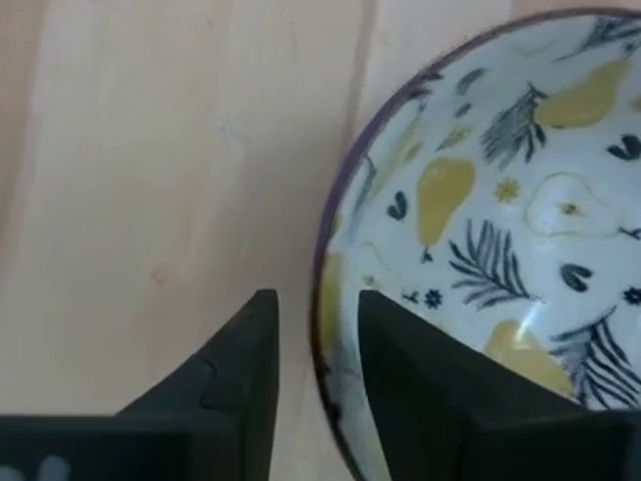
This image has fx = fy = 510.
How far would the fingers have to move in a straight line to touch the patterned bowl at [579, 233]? 78 mm
